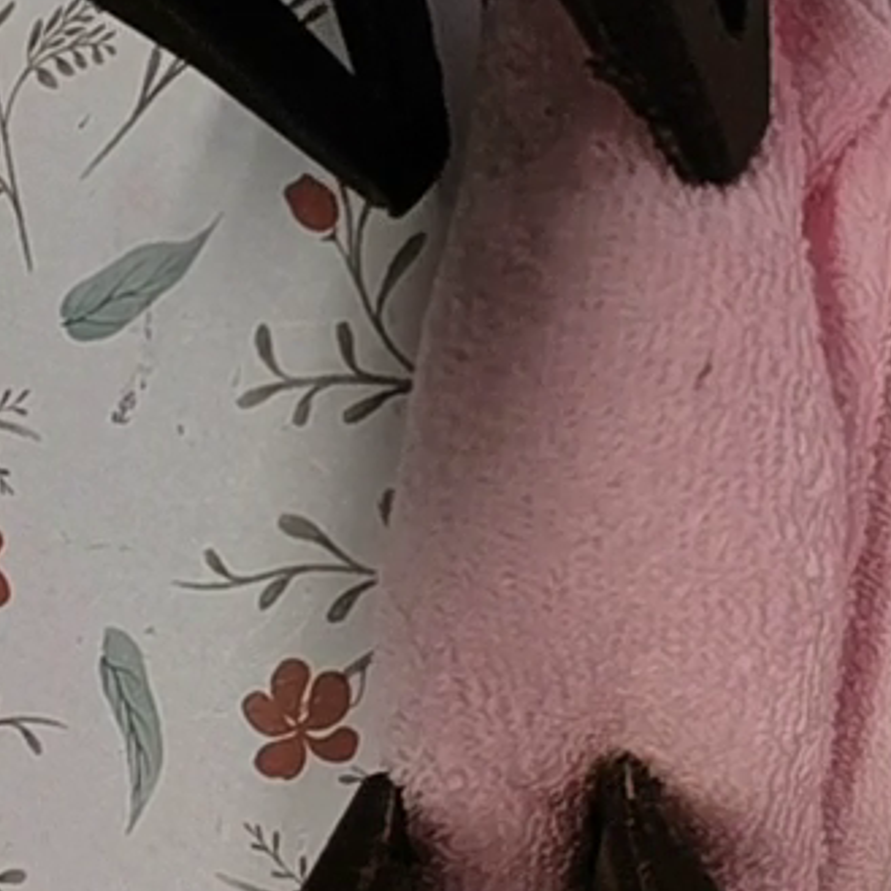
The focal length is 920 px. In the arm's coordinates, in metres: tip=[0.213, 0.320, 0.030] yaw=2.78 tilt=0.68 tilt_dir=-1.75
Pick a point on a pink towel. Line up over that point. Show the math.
Pink towel: at (713, 529)
Where the gripper would land: (503, 807)
Gap right in the picture ≈ 0.023 m
Gap up in the picture ≈ 0.031 m
Picture right, in the arm's axes = (cos(yaw), sin(yaw)) = (cos(2.78), sin(2.78)) = (-0.935, 0.354)
Picture up, in the arm's axes = (-sin(yaw), cos(yaw)) = (-0.354, -0.935)
Move = gap right × picture right + gap up × picture up = 0.023 × (-0.935, 0.354) + 0.031 × (-0.354, -0.935) = (-0.032, -0.021) m
New position = tip + move = (0.213, 0.320) + (-0.032, -0.021) = (0.181, 0.299) m
Distance to move = √((-0.032)² + (-0.021)²) = 0.038 m
Lined up to begin with (within 0.02 m)? 0.038 ≥ 0.02, so no
